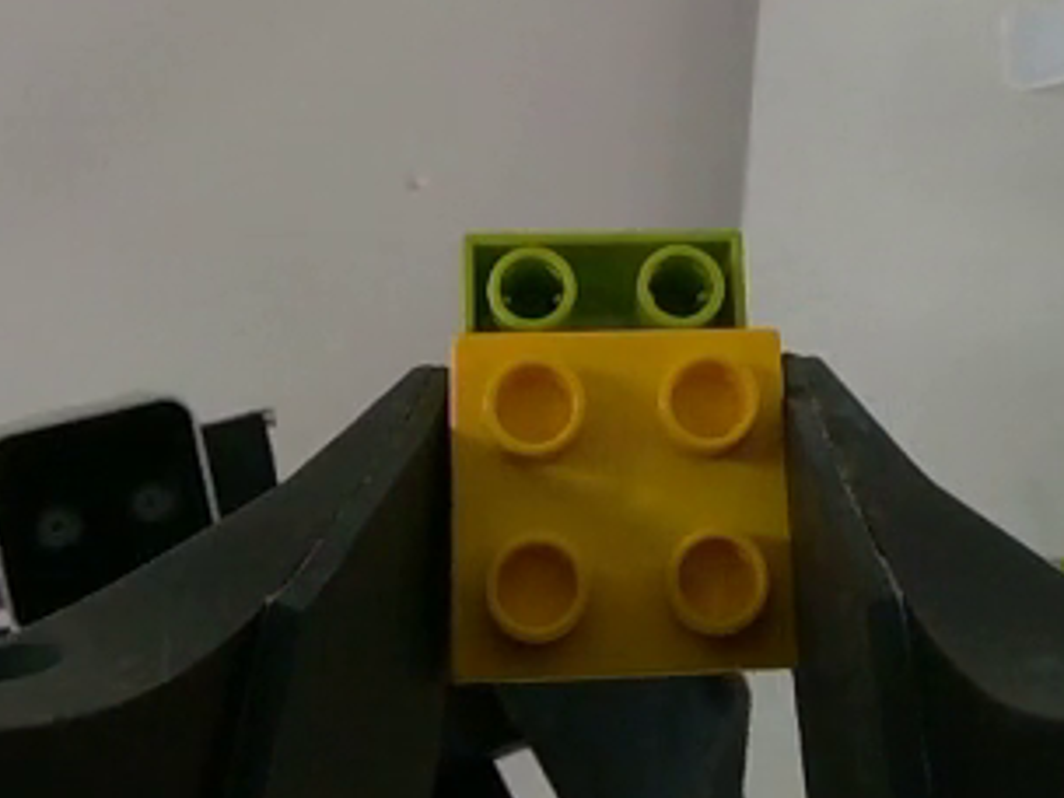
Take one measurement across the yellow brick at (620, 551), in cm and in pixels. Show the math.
Real size: about 3.1 cm
Opposite edges: (616, 334), (623, 674)
Size in the image = sqrt((623 - 616)^2 + (674 - 334)^2) = 340 px
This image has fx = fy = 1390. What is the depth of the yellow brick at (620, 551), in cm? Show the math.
Depth = focal length * real size / size in the image = 1390 * 3.1 / 340 = 12.7 cm
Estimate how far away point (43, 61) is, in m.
0.689
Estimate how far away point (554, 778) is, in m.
0.219
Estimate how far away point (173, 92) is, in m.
0.706
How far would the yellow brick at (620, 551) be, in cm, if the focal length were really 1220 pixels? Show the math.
Depth = focal length * real size / size in the image = 1220 * 3.1 / 340 = 11.1 cm
